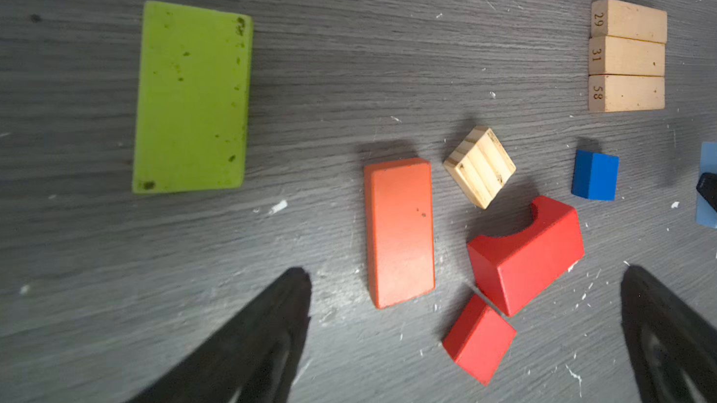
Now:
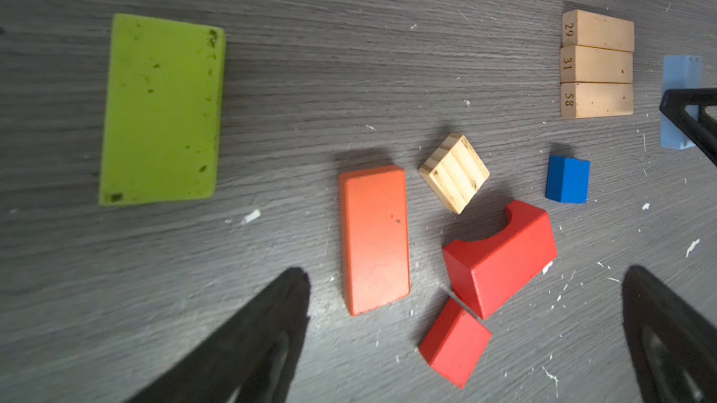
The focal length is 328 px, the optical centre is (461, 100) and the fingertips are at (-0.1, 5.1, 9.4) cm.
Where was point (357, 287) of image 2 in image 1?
[382, 280]
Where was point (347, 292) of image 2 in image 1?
[372, 285]
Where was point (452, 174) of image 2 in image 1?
[478, 168]
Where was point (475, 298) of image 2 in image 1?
[501, 295]
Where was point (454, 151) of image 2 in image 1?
[480, 144]
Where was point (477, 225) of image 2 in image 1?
[502, 220]
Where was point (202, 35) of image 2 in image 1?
[230, 23]
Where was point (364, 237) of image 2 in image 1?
[389, 230]
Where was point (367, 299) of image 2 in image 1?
[392, 293]
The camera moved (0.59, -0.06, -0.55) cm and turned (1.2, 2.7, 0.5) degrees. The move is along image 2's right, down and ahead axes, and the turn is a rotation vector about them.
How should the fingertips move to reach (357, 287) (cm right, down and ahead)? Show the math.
Same point in image 1: (382, 280)
Lens distortion: small
With the camera's turn undone = (382, 280) rotated by (-1.2, -2.7, -0.5) degrees = (366, 292)
Shift in x = 366 − 357 = 9 px, too small to triangulate
Depth ≈ 14.9 cm
Right of the camera ≈ -4.8 cm
Down from the camera ≈ 8.0 cm
From the fingertips = (right, down, depth) − fingertips = (-4.8, 8.0, 14.9) − (-0.1, 5.1, 9.4) = (-4.7, 2.9, 5.5) cm
If I closed now, would that point be between the fingertips? no
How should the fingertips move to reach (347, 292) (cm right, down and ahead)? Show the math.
Same point in image 1: (372, 285)
Lens distortion: small
With the camera's turn undone = (372, 285) rotated by (-1.2, -2.7, -0.5) degrees = (356, 298)
Shift in x = 356 − 347 = 9 px, too small to triangulate
Depth ≈ 15.1 cm
Right of the camera ≈ -5.3 cm
Down from the camera ≈ 8.3 cm
From the fingertips = (right, down, depth) − fingertips = (-5.3, 8.3, 15.1) − (-0.1, 5.1, 9.4) = (-5.2, 3.2, 5.7) cm
If I closed now, would that point be between the fingertips? no
